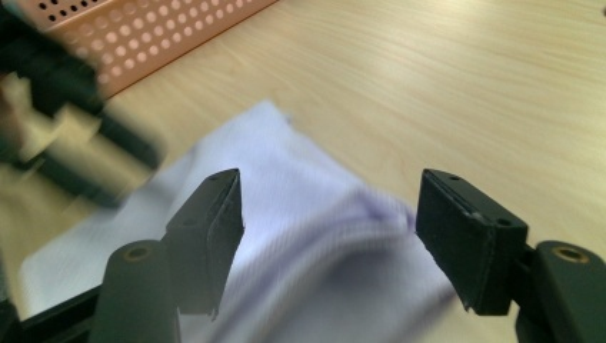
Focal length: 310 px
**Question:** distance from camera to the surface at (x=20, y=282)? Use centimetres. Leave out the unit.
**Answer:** 21.3

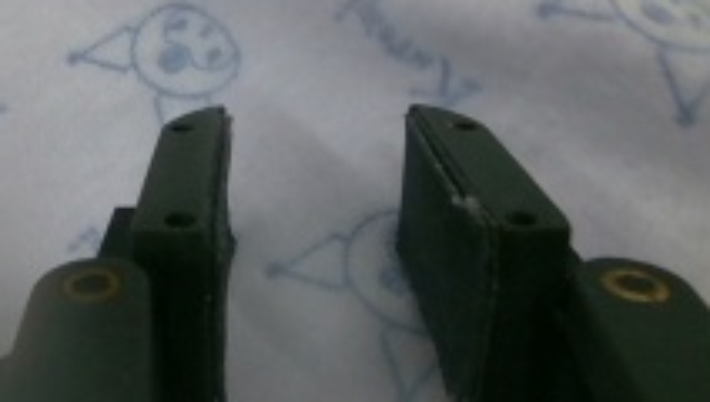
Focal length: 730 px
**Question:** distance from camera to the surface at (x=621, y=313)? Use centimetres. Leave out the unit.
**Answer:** 6.8

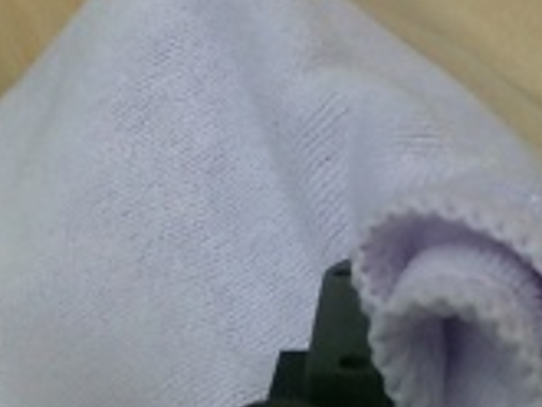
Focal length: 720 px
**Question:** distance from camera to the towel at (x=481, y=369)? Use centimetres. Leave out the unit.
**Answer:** 7.8

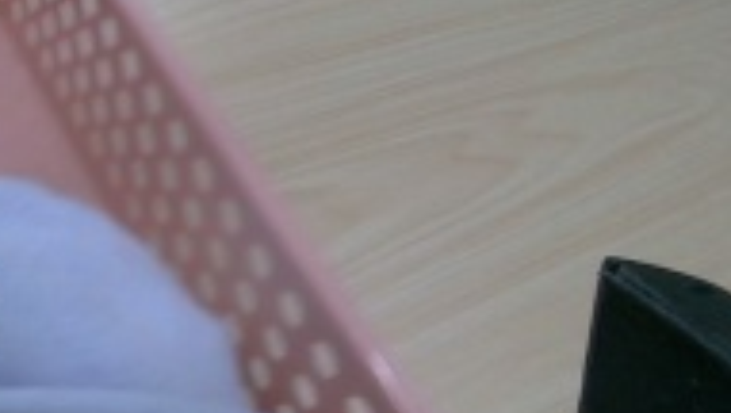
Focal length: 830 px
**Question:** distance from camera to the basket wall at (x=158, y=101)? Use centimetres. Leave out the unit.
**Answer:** 23.8

